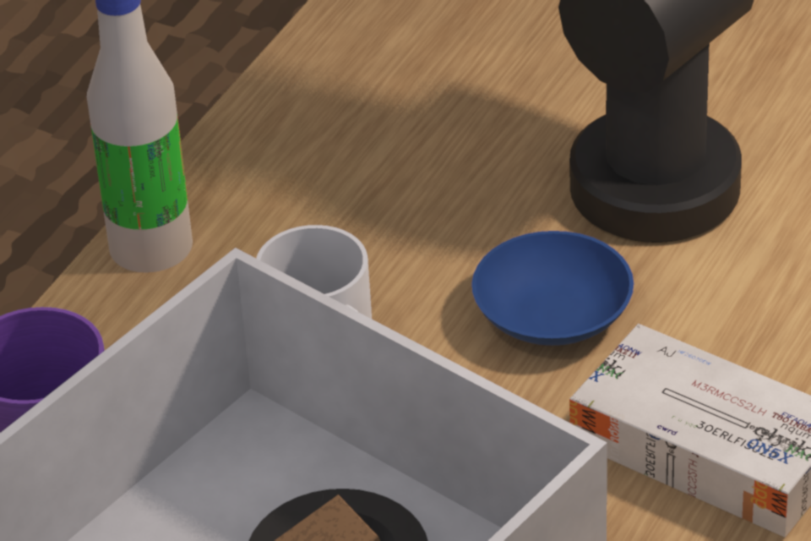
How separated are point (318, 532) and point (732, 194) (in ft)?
1.716

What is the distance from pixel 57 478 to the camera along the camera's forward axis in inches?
71.36

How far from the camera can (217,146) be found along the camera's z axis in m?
2.151

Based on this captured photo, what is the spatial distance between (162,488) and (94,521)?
2.02 inches

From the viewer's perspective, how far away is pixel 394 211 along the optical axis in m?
2.086

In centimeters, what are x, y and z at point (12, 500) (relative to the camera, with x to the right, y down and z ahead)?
(-24.3, 14.2, 178.4)

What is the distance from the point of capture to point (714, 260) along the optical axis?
2030mm

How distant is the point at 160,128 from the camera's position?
1973mm

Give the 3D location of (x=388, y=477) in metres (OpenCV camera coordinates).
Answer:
(-0.011, 0.135, 1.880)

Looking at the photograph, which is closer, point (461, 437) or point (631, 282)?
point (461, 437)

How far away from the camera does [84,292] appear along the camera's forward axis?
2.035 m

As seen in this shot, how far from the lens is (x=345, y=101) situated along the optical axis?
218.6 cm

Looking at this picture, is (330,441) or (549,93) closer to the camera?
(330,441)

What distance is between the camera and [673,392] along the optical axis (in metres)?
1.873

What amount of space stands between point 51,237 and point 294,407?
1276 mm

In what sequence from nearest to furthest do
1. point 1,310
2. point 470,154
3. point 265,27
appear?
point 470,154 < point 1,310 < point 265,27

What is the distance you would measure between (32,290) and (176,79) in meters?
0.386
